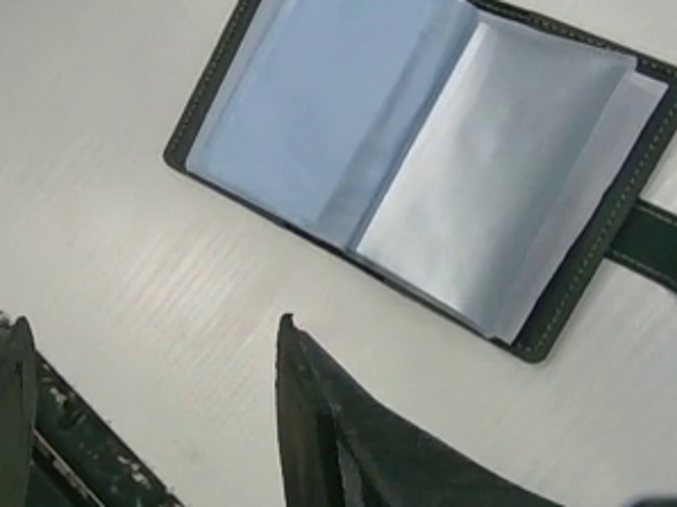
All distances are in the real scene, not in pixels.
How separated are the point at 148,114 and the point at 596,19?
0.168 metres

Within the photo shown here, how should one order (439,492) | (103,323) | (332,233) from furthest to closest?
(103,323) → (332,233) → (439,492)

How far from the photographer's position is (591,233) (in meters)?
0.296

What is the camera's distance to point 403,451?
95 millimetres

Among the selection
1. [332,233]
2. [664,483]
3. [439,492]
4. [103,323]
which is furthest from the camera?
[103,323]

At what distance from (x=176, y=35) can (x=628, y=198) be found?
0.587 ft

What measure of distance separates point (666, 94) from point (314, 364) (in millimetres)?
214

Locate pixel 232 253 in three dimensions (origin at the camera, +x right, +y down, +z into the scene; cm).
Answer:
(-4.1, 0.0, 34.0)

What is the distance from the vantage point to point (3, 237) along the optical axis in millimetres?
370

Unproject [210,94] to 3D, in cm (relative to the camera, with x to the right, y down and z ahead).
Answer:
(-5.0, -6.2, 34.1)

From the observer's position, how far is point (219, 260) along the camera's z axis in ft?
1.121

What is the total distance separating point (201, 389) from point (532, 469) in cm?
12.1

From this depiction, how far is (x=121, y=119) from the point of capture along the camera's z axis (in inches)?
14.05

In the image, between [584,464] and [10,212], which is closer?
[584,464]

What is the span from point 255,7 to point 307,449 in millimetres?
259

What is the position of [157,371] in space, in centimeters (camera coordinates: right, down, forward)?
(-7.1, 4.7, 34.6)

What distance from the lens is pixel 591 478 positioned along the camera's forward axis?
0.302 metres

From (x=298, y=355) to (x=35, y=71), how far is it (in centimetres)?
28.6

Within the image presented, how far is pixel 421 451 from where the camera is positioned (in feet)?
0.316

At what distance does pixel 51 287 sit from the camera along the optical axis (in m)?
0.362

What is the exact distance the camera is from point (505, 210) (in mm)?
301

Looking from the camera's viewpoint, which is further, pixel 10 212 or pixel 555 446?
pixel 10 212

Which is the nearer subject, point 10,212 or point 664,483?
point 664,483
